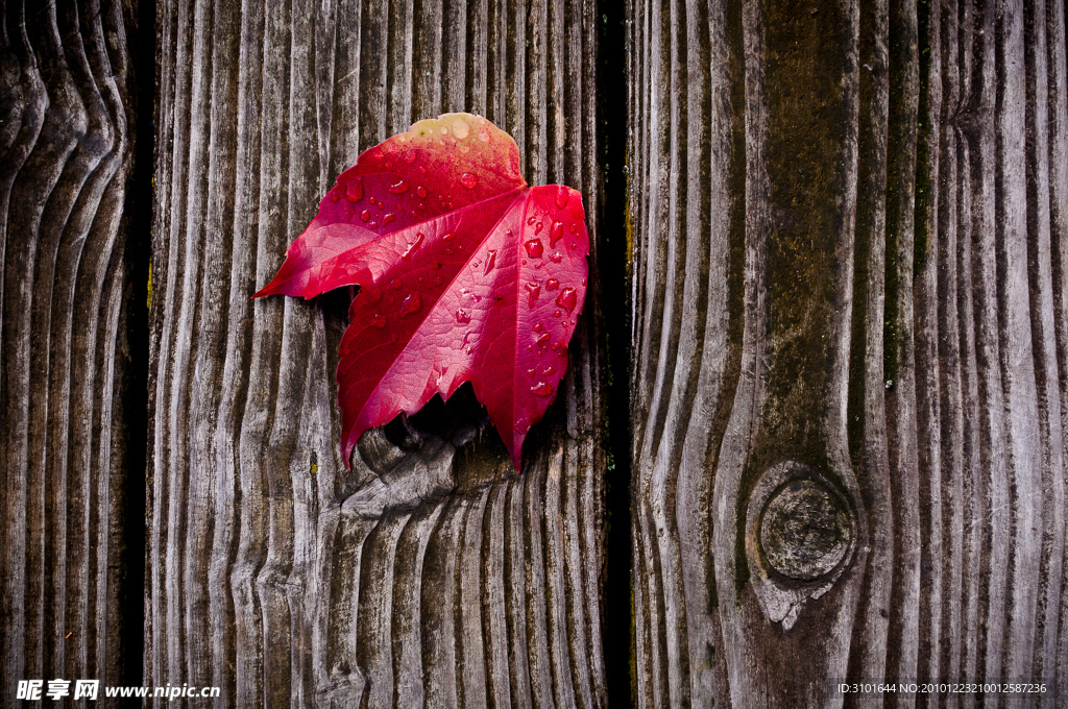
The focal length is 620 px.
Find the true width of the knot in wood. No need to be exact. 21 mm.
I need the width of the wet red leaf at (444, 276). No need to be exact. 79 mm.
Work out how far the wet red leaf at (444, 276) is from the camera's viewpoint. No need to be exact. 150 mm.
